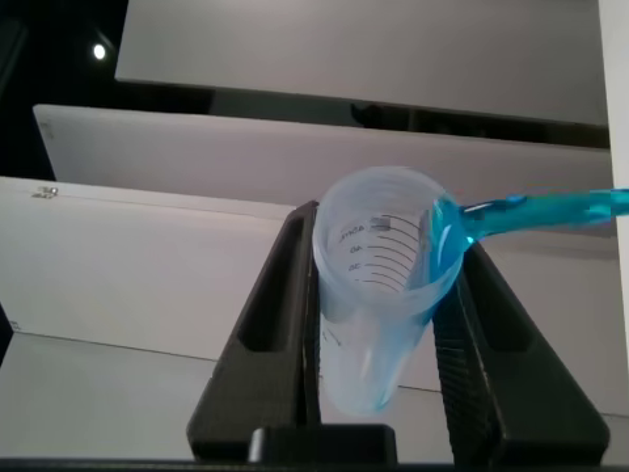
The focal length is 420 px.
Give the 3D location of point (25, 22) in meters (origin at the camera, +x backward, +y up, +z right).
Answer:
(-1.990, 0.987, -1.336)

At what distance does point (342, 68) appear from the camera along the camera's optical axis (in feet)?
4.60

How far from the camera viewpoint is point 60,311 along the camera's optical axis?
3.703 feet

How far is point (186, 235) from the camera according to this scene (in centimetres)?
89.6

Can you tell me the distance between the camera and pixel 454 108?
4.485ft

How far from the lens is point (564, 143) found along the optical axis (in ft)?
4.54

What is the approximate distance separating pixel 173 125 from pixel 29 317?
0.66m

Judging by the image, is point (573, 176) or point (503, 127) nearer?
point (573, 176)

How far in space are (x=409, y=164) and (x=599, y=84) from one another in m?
0.84

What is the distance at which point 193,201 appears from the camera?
2.900ft

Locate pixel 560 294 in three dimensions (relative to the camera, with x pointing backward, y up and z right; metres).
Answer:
(-0.787, -0.111, 0.469)

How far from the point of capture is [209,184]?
112.4 cm

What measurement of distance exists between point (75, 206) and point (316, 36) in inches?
37.12

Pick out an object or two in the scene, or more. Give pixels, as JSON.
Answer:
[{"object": "thin stream", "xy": [600, 202]}]

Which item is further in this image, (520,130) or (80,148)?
(520,130)

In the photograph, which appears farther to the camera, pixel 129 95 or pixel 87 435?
pixel 129 95

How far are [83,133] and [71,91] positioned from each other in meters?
1.12

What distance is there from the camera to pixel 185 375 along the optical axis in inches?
43.54
